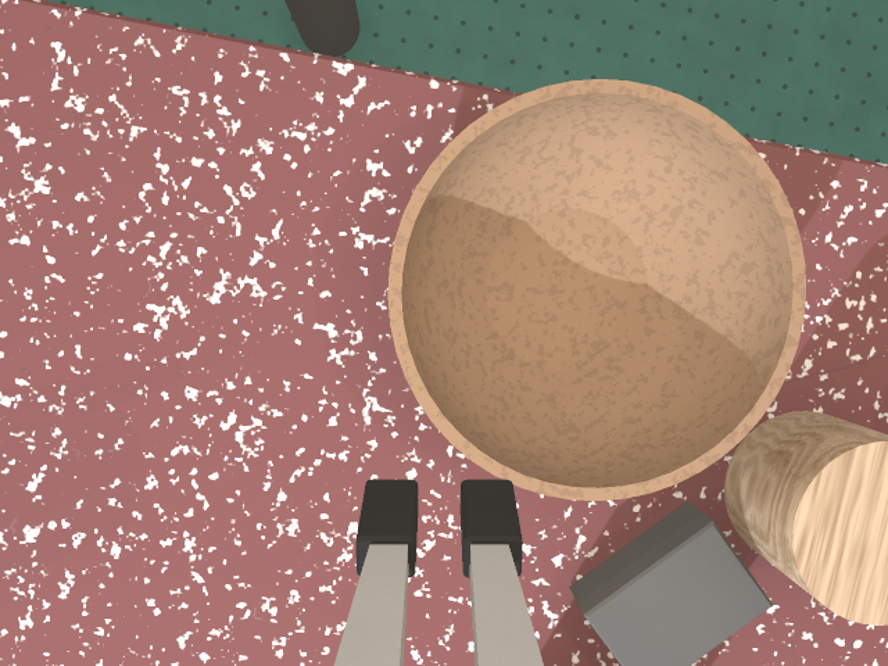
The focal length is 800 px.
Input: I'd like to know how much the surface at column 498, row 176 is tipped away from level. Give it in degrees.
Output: 45 degrees
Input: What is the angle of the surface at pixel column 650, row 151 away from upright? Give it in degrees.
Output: 36 degrees
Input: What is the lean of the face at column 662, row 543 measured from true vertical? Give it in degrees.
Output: 0 degrees
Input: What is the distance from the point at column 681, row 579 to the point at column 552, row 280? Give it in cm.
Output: 11.2 cm
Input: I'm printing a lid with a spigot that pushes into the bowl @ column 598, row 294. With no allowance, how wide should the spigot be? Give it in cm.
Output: 11.9 cm
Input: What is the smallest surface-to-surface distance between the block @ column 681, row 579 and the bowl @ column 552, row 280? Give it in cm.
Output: 3.0 cm
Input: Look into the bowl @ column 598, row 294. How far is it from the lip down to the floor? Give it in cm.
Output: 4.8 cm
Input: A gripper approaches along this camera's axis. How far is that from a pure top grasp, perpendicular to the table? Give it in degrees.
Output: 5 degrees
